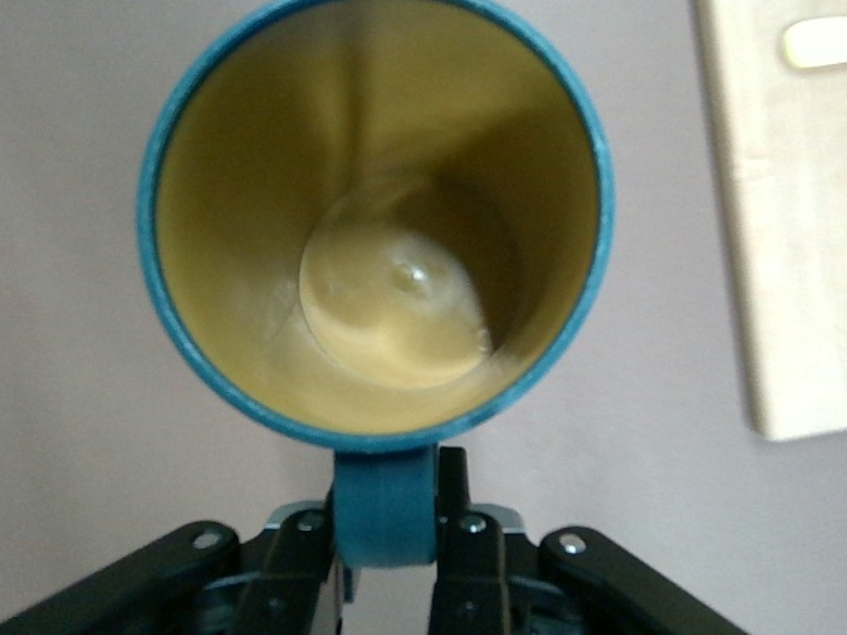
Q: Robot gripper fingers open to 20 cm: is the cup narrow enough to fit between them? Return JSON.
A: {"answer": true}
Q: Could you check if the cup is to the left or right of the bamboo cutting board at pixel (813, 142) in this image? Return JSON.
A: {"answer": "left"}
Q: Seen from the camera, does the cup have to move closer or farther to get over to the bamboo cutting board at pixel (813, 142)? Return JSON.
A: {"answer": "farther"}
